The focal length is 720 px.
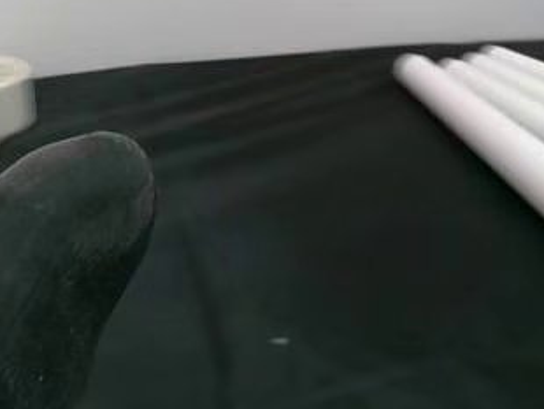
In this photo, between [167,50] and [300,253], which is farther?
[167,50]

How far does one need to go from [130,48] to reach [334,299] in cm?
28.9

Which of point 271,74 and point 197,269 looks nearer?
point 197,269

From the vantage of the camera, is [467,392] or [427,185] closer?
[467,392]

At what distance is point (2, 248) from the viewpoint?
0.221 feet

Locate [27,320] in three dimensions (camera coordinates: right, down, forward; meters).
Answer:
(-0.021, 0.010, 0.065)

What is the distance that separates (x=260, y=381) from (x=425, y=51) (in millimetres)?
398

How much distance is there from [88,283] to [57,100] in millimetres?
433

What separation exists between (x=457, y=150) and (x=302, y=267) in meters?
0.16

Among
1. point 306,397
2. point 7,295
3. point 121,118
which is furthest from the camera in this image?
point 121,118

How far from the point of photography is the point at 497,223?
0.37m

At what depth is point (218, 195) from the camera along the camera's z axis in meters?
0.39

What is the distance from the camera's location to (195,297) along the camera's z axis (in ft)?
1.03

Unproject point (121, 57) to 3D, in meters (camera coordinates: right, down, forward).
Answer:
(-0.110, -0.109, 0.523)

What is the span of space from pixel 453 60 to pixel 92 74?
277mm

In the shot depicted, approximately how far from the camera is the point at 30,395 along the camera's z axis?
0.07m

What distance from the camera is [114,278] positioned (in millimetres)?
87

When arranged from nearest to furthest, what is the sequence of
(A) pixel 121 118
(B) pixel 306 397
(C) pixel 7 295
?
(C) pixel 7 295 → (B) pixel 306 397 → (A) pixel 121 118

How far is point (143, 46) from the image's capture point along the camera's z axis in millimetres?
524

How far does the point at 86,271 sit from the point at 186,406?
195 millimetres

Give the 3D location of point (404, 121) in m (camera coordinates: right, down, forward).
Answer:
(0.090, -0.056, 0.478)

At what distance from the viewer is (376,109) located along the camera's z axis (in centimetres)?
49.3

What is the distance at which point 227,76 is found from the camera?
528 millimetres
